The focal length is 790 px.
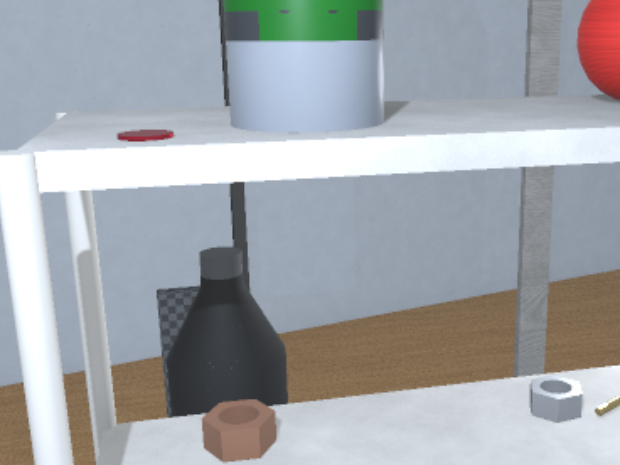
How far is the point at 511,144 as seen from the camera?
1.146 ft

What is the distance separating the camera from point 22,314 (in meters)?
0.33

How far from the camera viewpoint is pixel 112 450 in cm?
49.4

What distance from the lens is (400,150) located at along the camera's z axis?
1.123 feet

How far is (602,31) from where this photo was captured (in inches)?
16.96

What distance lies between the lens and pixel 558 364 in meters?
2.75

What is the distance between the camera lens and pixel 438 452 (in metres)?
0.47

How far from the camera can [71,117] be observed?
0.45m
